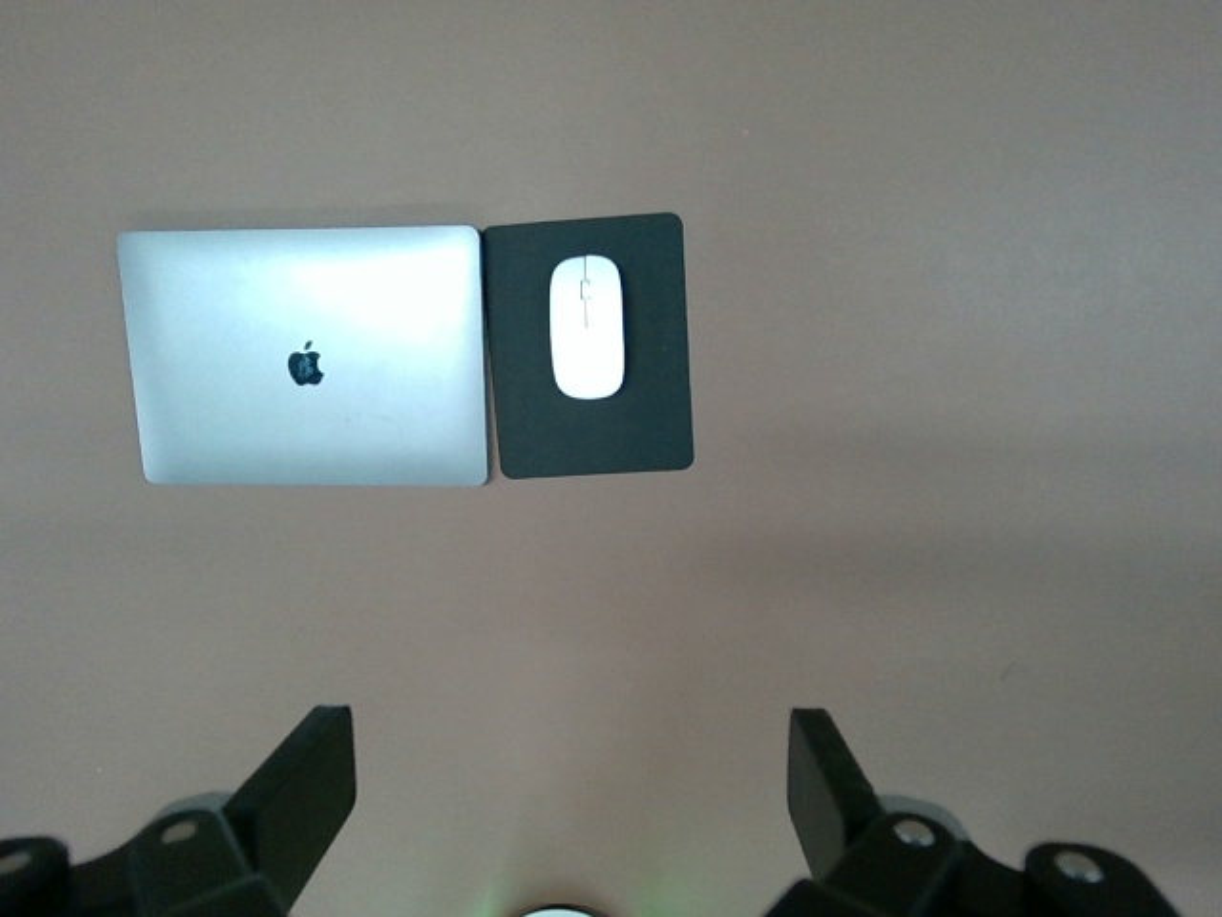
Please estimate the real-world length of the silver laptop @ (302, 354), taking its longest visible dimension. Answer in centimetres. 30.4 centimeters
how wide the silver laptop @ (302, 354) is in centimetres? 21.1 centimeters
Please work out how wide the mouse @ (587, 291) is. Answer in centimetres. 5.9 centimeters
